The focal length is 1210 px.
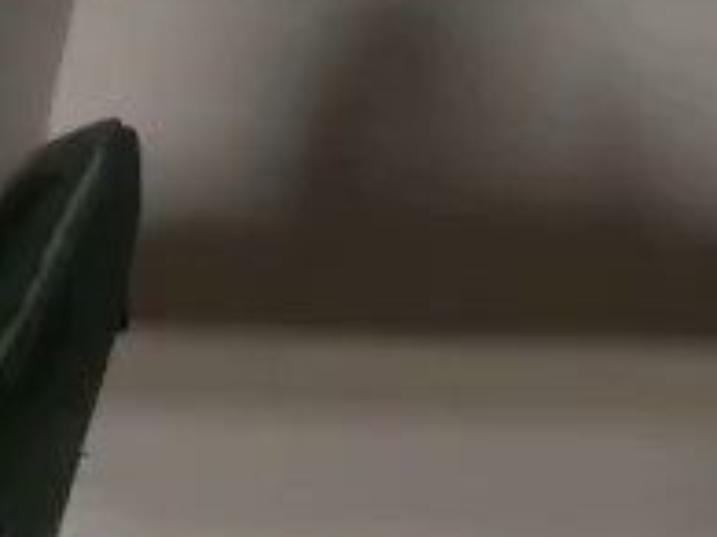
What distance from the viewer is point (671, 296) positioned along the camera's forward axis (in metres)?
0.35

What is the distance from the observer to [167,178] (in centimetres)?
38.6

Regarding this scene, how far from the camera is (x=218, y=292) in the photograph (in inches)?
14.91

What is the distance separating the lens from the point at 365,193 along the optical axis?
1.235ft

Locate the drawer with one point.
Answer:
(443, 498)

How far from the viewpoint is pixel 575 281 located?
360mm

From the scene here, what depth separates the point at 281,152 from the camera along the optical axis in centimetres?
38.3
